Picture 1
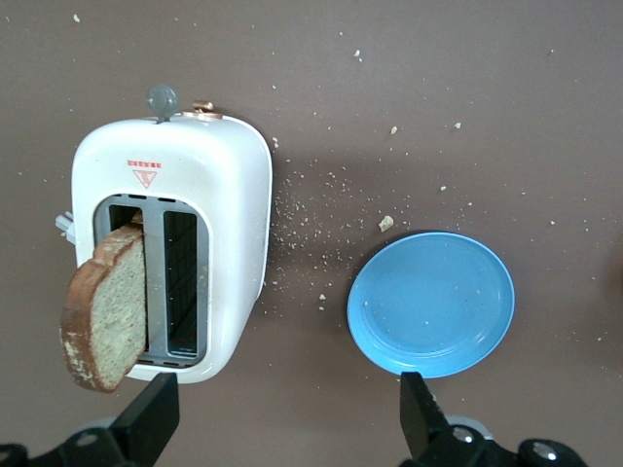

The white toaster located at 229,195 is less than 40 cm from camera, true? yes
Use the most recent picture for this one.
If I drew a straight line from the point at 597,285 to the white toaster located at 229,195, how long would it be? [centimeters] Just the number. 45.9
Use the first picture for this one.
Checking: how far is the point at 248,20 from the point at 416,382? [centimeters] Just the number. 37.6
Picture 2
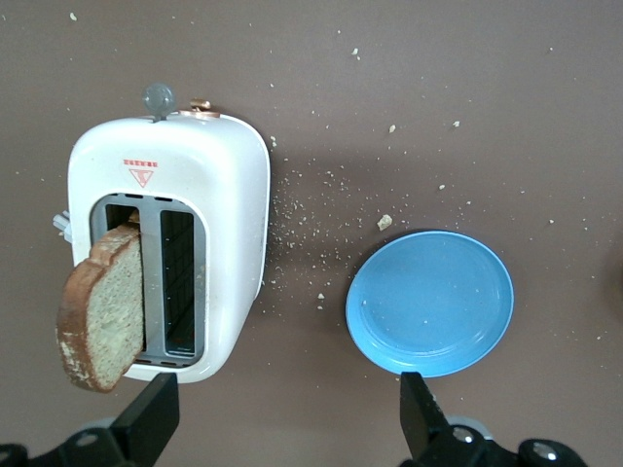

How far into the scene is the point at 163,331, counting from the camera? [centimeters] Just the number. 31.4
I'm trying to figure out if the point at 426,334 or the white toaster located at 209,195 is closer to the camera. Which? white toaster located at 209,195
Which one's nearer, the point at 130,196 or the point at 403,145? point at 130,196
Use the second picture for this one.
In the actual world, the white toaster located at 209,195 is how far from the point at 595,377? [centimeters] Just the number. 55.7
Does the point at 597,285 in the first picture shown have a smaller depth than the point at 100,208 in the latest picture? no
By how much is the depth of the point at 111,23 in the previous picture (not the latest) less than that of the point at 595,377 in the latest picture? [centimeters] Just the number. 12.5
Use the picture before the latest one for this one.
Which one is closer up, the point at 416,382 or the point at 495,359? point at 416,382
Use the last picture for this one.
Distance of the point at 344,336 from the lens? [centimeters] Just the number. 49.5
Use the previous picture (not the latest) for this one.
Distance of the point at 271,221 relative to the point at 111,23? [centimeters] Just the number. 26.0
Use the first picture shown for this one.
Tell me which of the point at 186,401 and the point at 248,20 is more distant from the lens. point at 186,401
